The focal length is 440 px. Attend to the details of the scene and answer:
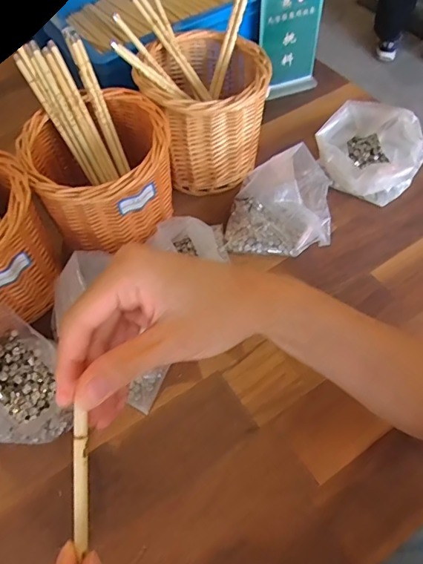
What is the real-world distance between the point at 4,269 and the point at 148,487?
25.2 centimetres

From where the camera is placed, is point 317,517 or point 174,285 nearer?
point 174,285

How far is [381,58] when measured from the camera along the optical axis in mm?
2233

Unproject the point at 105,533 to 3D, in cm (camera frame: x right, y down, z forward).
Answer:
(-9.5, 22.5, 39.8)

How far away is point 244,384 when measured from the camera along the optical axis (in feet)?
1.610

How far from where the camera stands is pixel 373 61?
88.36 inches

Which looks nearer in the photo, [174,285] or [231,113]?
[174,285]

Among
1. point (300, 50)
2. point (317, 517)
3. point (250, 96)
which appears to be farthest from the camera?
point (300, 50)

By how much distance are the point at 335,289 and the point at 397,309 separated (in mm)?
74

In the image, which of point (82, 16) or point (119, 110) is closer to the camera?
point (119, 110)

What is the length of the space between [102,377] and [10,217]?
0.263 metres

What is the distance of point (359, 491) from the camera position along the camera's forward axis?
0.427 m

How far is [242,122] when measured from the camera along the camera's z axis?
0.551 metres

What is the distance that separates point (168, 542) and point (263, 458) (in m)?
0.115

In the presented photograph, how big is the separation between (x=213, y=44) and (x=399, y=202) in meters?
0.354

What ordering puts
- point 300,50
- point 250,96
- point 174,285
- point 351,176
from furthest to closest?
point 300,50 > point 351,176 > point 250,96 > point 174,285

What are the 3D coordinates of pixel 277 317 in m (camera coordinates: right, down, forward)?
(0.040, 0.022, 0.267)

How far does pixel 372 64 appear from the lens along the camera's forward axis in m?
2.248

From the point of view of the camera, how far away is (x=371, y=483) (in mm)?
431

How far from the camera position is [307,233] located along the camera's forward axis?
0.546m

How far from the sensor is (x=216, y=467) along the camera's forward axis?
1.424ft

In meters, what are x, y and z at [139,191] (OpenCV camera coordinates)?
(-0.077, -0.098, 0.480)

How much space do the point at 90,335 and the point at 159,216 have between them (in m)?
0.328
